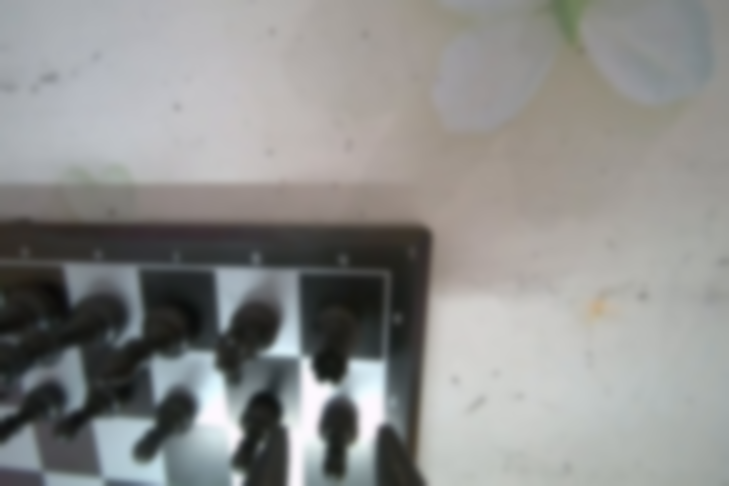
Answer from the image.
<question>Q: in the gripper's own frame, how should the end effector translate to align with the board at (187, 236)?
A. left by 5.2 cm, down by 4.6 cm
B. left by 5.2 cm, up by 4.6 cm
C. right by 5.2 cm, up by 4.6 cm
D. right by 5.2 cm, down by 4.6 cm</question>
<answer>B</answer>
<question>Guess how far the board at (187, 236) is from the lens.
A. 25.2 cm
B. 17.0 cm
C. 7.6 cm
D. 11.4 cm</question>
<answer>D</answer>
